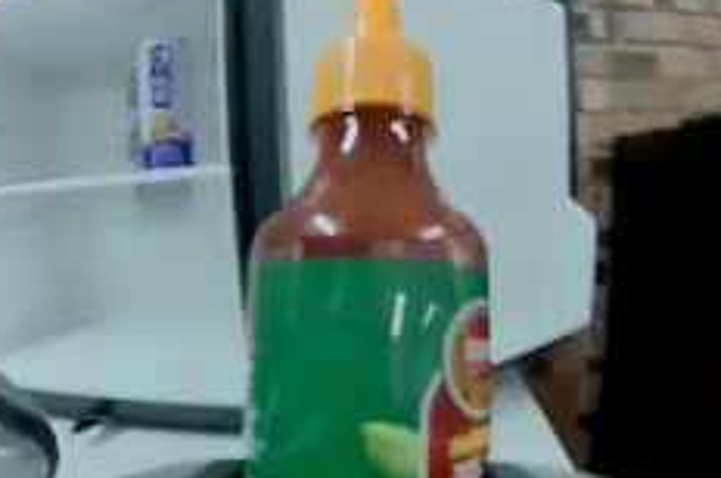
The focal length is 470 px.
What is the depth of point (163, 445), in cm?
42.0
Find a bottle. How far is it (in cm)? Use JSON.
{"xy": [371, 324], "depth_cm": 8.2}
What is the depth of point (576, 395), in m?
0.815
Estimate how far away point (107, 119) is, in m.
0.598
